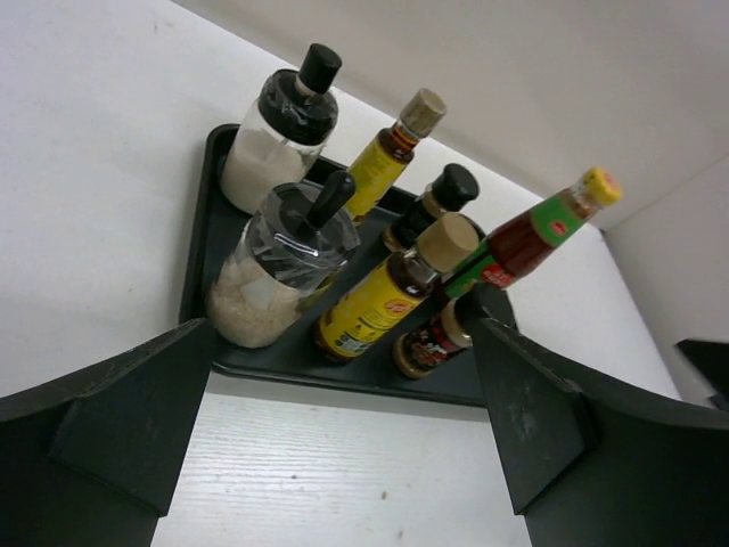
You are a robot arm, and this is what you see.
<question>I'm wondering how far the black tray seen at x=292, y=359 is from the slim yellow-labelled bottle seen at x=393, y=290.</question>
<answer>10.1 cm</answer>
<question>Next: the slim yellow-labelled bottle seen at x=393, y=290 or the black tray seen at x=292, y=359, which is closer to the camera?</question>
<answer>the slim yellow-labelled bottle</answer>
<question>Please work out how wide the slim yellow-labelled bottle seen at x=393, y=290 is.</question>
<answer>3.6 cm</answer>
